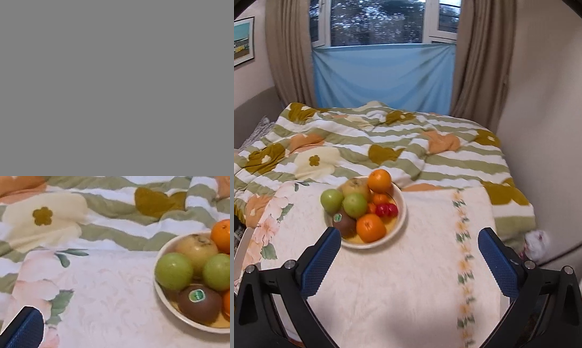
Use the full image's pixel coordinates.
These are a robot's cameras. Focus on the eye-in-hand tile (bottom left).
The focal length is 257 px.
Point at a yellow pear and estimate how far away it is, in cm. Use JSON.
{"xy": [197, 249], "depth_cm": 38.6}
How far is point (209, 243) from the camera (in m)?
0.401
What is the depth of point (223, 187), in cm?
94.5
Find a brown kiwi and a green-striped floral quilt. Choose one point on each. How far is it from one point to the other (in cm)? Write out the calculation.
Brown kiwi: at (200, 302), depth ~ 34.1 cm
Green-striped floral quilt: at (70, 207), depth ~ 78.3 cm
Difference across the image ~ 37.2 cm
Depth difference = 78.3 - 34.1 = 44.2 cm
Distance = sqrt(difference across the image**2 + depth difference**2) = sqrt(37.2**2 + 44.2**2) = 57.8 cm
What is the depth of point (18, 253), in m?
0.686
